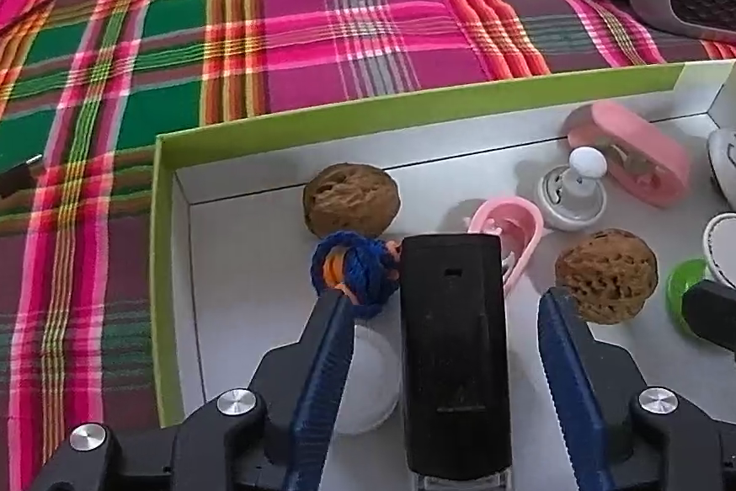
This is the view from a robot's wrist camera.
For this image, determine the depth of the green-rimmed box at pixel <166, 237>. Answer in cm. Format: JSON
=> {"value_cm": 13.2}
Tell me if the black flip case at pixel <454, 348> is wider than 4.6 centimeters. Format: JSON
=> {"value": false}
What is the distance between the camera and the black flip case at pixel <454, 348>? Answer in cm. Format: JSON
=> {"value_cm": 11.5}
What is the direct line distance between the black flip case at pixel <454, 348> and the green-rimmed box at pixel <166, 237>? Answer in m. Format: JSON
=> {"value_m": 0.086}
